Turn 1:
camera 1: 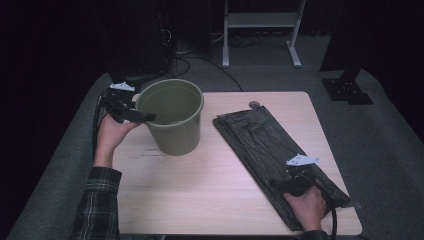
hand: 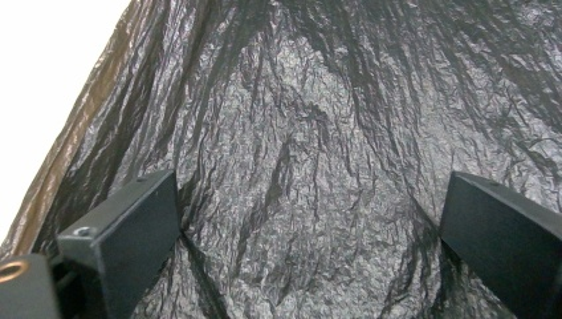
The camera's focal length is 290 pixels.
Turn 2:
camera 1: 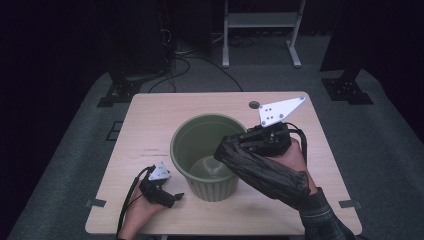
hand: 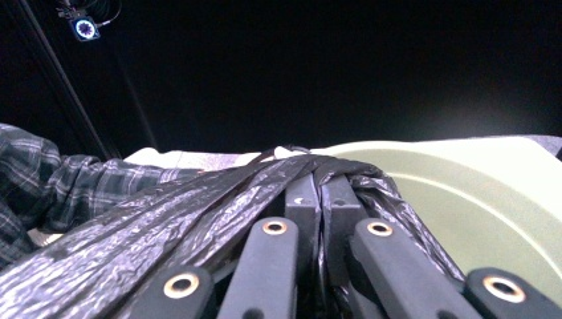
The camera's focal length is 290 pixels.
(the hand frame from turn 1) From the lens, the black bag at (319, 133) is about 126 mm away.
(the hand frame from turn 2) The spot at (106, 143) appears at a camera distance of 1239 mm.
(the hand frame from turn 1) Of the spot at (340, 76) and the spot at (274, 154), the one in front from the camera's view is the spot at (274, 154).
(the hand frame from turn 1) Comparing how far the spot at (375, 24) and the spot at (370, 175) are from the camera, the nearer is the spot at (370, 175).
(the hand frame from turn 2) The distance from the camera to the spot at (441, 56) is 1094 mm.
